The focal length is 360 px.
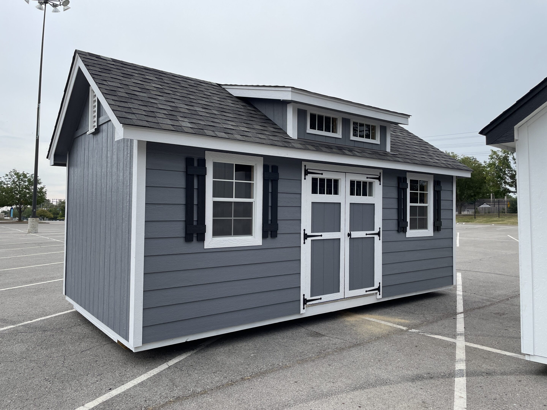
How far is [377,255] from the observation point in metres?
6.59

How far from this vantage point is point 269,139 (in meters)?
5.06

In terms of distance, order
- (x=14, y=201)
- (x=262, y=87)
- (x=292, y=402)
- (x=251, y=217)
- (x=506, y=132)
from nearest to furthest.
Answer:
(x=292, y=402) < (x=506, y=132) < (x=251, y=217) < (x=262, y=87) < (x=14, y=201)

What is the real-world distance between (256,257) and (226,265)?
476 mm

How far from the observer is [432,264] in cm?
764

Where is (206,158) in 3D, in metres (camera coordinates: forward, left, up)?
(4.62, 0.86, 0.59)

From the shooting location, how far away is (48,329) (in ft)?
17.4

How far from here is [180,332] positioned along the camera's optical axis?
4.30 meters

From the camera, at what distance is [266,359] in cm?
420

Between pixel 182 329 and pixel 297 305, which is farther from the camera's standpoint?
pixel 297 305

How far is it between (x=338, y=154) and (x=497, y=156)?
44.8 meters

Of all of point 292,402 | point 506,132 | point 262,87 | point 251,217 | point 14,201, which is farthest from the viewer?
point 14,201

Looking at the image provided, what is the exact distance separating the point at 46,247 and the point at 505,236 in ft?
77.9

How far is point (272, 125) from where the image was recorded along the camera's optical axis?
19.0 feet

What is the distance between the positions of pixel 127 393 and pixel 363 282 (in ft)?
13.9

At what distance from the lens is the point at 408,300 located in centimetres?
735

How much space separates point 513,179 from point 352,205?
44939 mm

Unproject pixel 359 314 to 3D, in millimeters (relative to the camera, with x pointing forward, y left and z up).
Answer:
(6203, -1468, -1884)

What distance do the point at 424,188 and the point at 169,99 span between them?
5421 millimetres

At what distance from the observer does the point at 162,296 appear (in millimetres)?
4172

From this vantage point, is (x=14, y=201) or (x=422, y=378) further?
(x=14, y=201)

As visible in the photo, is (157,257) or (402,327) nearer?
(157,257)

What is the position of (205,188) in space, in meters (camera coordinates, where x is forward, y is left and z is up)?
(4.57, 0.85, 0.21)
